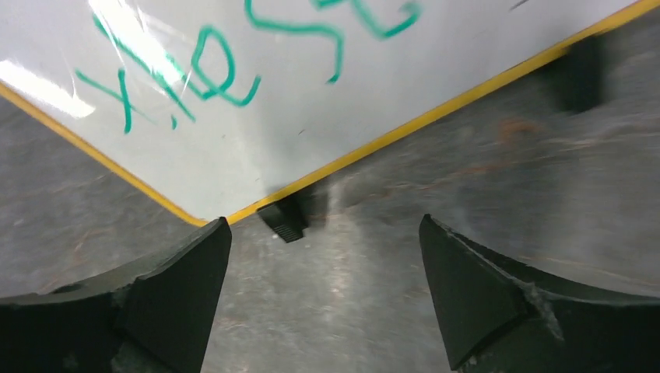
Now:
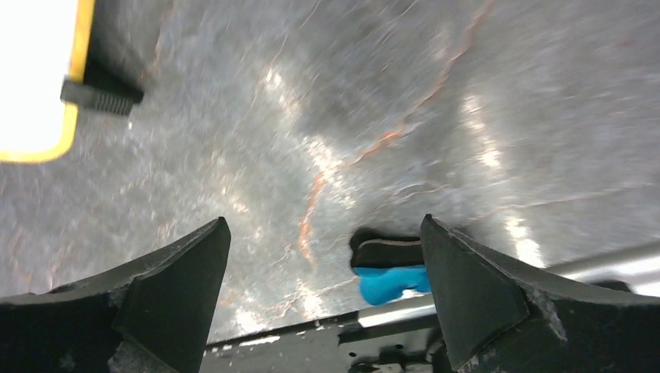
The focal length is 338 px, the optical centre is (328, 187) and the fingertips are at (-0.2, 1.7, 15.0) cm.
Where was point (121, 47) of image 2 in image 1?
[321, 196]
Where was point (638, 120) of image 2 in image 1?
out of view
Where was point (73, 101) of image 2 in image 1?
[258, 209]
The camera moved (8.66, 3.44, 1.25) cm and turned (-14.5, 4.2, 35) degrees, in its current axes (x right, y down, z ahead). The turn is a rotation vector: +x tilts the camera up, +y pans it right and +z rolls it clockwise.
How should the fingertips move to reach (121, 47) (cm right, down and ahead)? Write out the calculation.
Same point in image 1: (321, 196)
Lens distortion: small
Corrected for the turn = (321, 196) rotated by (14.5, -4.2, -35) degrees = (278, 124)
Disparity in x = 278 − 121 = 157 px
Pixels from centre = 278 − 328 = -50 px
Depth = (focal length × move right − pixels from centre × move ahead) ÷ disparity = (338 × 8.66 − (-50) × 1.25) ÷ 157 = (2927.08 − (-62.5)) ÷ 157 = 2989.58 ÷ 157 = 19.0 cm
Right of the camera ≈ -11.8 cm
Down from the camera ≈ -8.0 cm
From the fingertips = (right, down, depth) − fingertips = (-11.8, -8.0, 19.0) − (-0.2, 1.7, 15.0) = (-11.6, -9.7, 4.0) cm
Between the fingers? no
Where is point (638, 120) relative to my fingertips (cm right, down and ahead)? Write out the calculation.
Same point in image 1: out of view, so can't triangulate
Depth ≈ 15.3 cm
Right of the camera ≈ 14.2 cm
Down from the camera ≈ -3.1 cm
From the fingertips = (right, down, depth) − fingertips = (14.2, -3.1, 15.3) − (-0.2, 1.7, 15.0) = (14.4, -4.8, 0.3) cm
Between the fingers? no
